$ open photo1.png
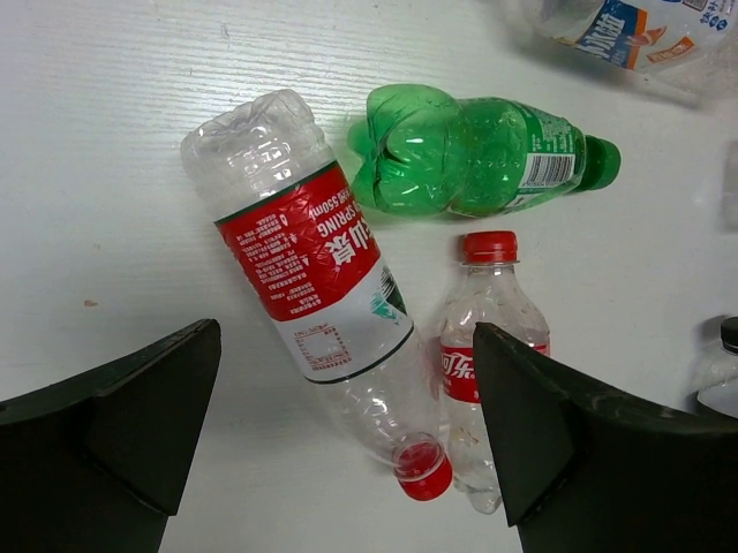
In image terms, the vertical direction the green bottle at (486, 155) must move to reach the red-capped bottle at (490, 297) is down.
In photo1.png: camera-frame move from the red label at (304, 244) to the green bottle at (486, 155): 0.08 meters right, 0.04 meters up and 0.01 meters forward
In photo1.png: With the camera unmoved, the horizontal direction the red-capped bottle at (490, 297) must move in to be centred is left.
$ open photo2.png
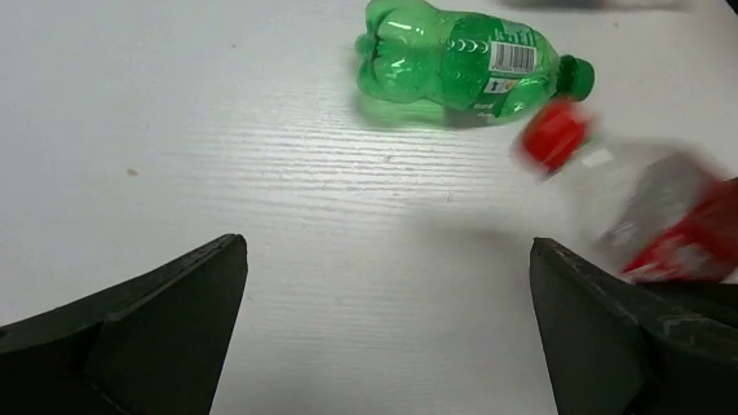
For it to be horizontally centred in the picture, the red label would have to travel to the left.
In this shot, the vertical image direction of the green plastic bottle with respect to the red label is up.
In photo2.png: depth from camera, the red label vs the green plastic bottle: closer
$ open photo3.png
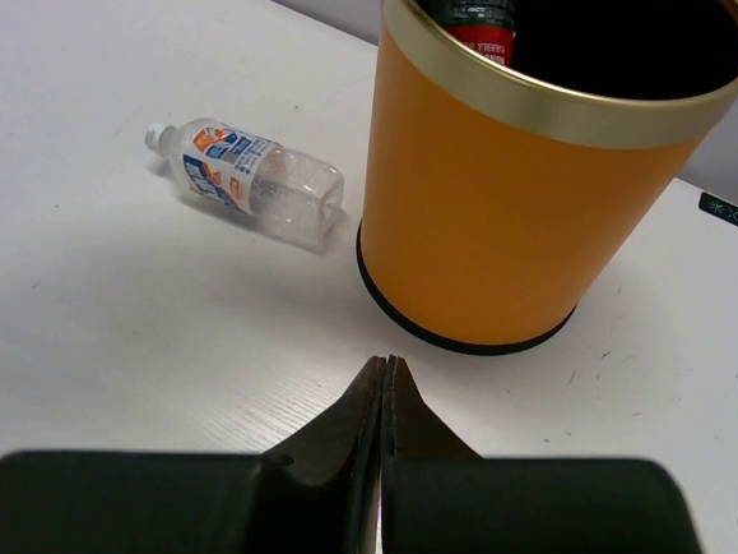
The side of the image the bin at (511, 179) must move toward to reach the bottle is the left.
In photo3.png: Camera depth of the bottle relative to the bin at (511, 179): farther.
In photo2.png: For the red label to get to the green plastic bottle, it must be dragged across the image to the left.
